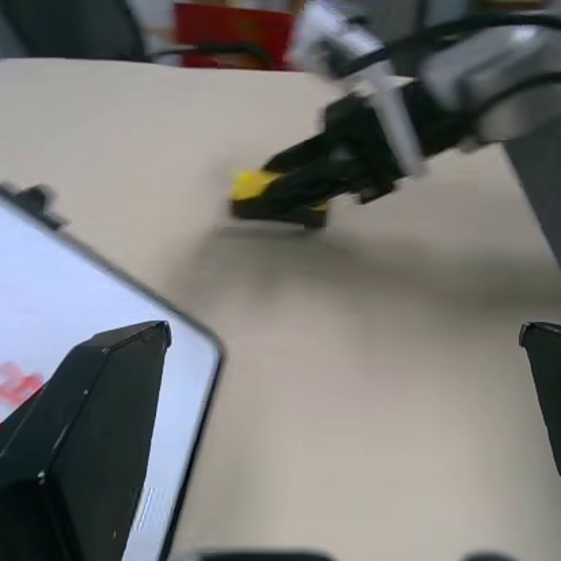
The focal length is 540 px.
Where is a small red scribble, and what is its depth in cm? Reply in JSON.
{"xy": [15, 387], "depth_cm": 17.6}
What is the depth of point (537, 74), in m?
0.29
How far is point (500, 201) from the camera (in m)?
0.43
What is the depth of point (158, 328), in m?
0.10
